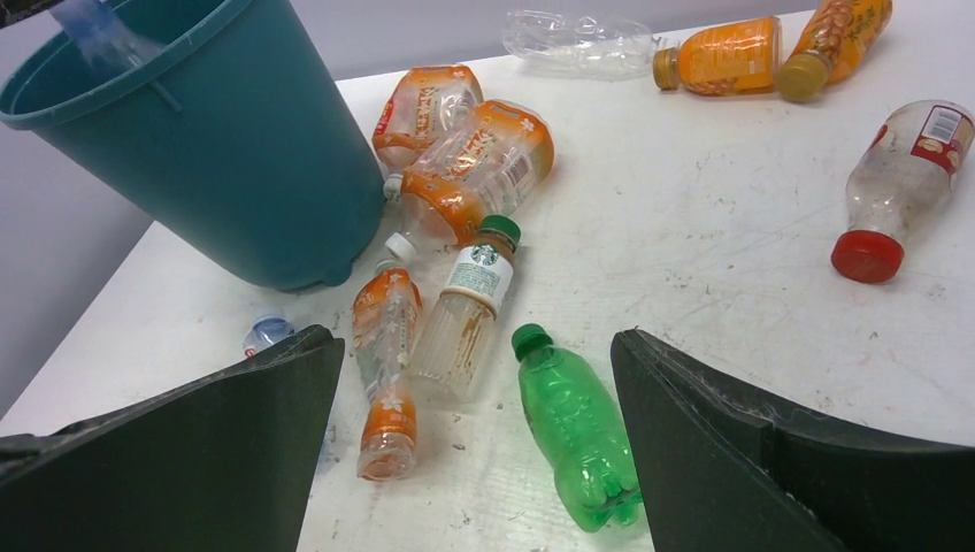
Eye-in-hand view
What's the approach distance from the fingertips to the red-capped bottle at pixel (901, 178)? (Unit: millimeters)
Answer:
195
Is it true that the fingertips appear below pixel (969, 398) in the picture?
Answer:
No.
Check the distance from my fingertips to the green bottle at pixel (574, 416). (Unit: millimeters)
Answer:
190
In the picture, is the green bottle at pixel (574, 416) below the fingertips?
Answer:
Yes.
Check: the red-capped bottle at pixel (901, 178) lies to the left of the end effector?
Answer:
No.
